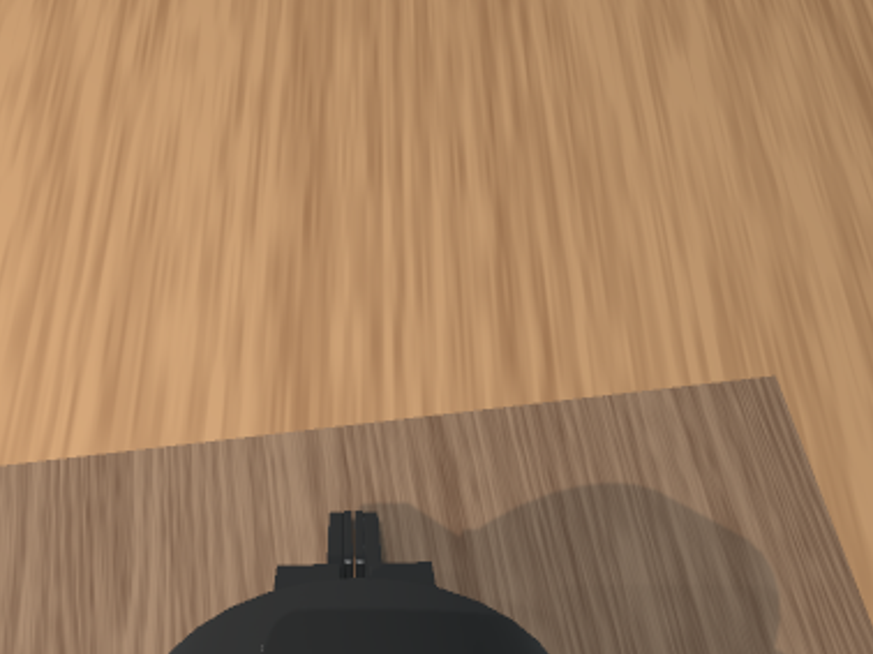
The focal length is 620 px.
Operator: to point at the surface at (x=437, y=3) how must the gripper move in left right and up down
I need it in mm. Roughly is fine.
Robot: right by 36; up by 143
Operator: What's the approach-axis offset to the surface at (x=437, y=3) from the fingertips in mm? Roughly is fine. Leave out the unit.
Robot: 151
